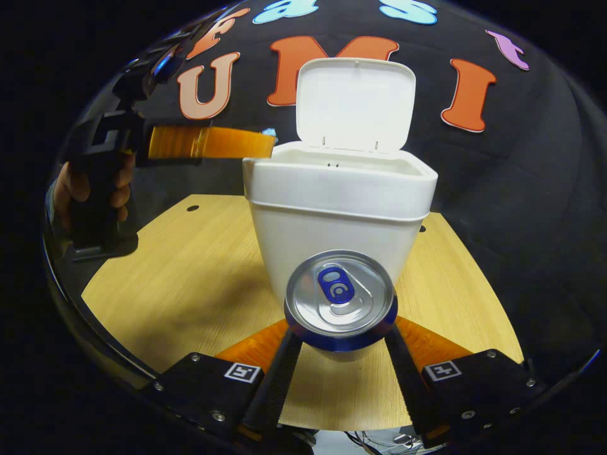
What depth does the camera see the surface at 457,257 at? Reply in plain English.
Looking through the camera, the surface at 457,257 is about 17.4 in away.

At what distance from the camera does the surface at 497,269 appear? Reply in plain English.
Judging by eye, the surface at 497,269 is 20.2 in from the camera.

Which one is closer up, the surface at 365,318 or the surface at 396,196? Reply in plain English.
Of the surface at 365,318 and the surface at 396,196, the shallower in depth is the surface at 365,318.

How far does the camera sit from the surface at 418,102? Reply in plain English.
The estimated depth of the surface at 418,102 from the camera is 15.4 in.

Along the viewing direction, how far away is the surface at 303,376? Reply in plain English.
The camera is separated from the surface at 303,376 by 8.7 in.

Please determine how far apart the surface at 301,236 and the surface at 457,257 are. Reply in plain English.
The straight-line distance between the surface at 301,236 and the surface at 457,257 is 19.3 in.

